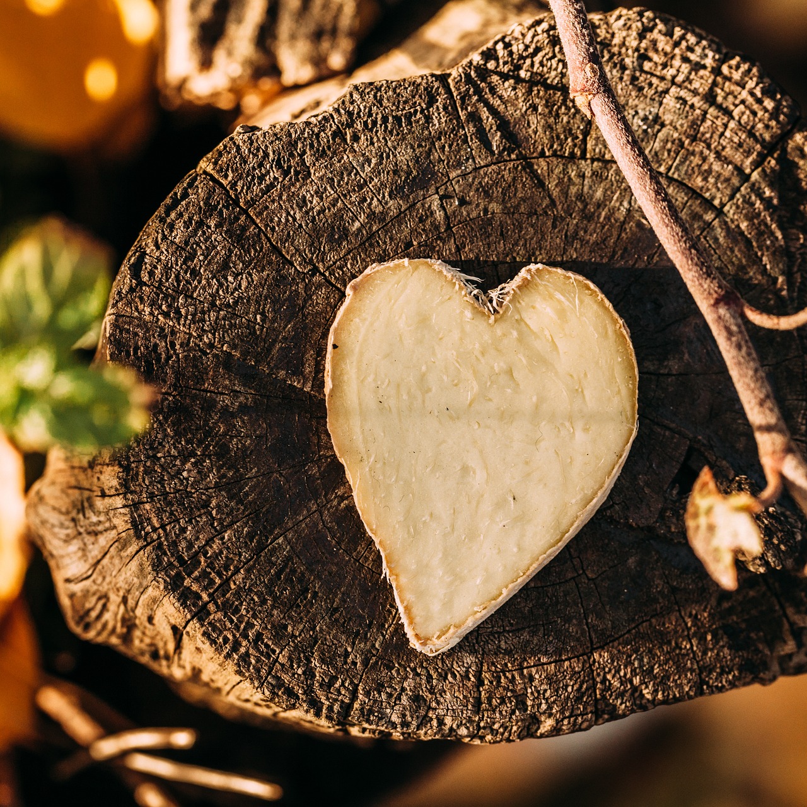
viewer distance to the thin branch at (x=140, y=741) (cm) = 14.8
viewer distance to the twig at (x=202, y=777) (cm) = 15.0
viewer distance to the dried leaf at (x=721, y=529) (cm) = 10.6
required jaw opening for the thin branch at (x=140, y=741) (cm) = 0.3
